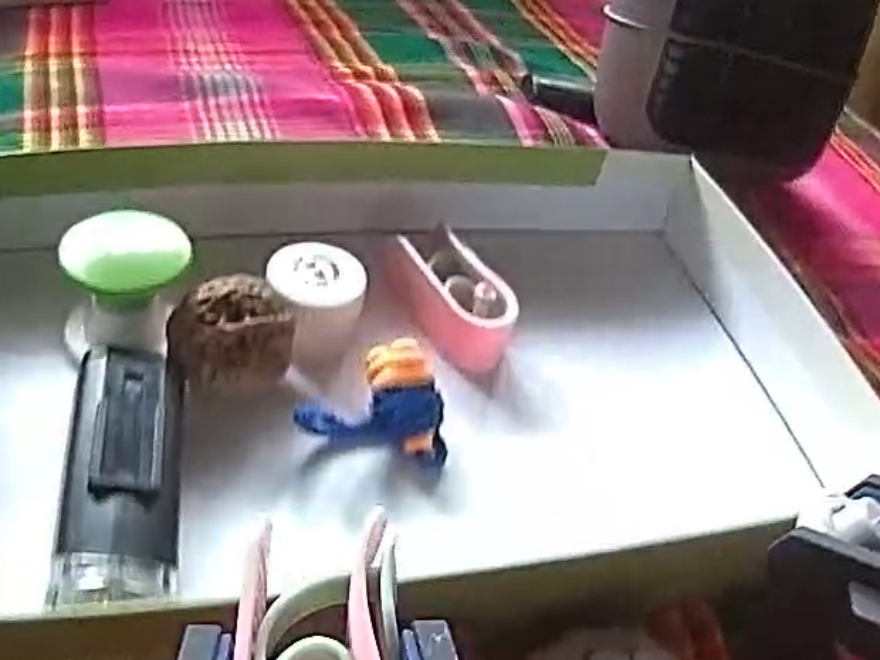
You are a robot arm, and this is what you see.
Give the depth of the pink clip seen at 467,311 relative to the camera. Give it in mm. About 248 millimetres from the camera.
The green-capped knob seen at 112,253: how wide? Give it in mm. My estimate is 32 millimetres.
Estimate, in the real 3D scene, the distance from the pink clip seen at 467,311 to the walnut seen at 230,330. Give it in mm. 78 millimetres or so.
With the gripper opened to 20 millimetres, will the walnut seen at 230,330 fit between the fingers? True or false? False
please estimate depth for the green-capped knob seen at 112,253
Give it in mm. That's 209 millimetres.
